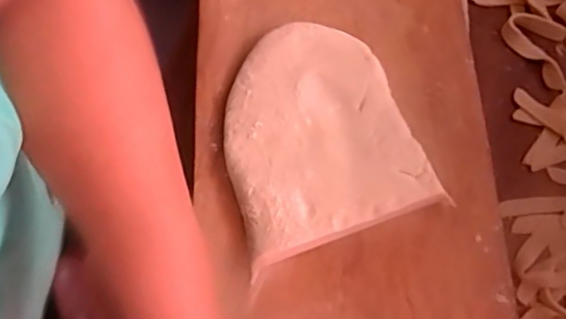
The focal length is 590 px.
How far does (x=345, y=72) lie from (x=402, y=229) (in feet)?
0.426

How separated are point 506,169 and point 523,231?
59mm

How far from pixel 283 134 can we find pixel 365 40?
11.6 cm

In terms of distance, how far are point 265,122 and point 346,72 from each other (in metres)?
0.077

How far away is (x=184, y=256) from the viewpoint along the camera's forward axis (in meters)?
0.284

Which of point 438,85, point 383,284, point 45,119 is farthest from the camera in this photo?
point 438,85

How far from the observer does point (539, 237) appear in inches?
19.66

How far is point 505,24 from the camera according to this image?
1.869 feet

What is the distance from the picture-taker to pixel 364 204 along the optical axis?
1.382 ft

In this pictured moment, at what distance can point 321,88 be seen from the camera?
461 mm

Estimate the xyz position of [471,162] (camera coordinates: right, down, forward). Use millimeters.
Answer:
(146, 2, 456)

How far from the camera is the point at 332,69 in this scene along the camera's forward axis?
46.5 centimetres

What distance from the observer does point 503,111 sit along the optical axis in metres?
0.552

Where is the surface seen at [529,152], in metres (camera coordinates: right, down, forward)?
(0.222, -0.007, 0.529)

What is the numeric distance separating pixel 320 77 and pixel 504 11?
0.241 meters

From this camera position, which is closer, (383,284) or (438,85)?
(383,284)

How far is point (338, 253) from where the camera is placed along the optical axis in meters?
0.429

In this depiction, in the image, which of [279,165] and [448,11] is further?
[448,11]

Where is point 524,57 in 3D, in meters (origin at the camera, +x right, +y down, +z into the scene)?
(0.234, -0.099, 0.569)

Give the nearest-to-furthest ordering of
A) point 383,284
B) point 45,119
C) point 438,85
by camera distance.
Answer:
point 45,119 → point 383,284 → point 438,85

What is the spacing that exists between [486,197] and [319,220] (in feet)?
0.435

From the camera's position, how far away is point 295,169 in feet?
1.429

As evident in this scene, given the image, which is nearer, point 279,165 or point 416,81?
point 279,165
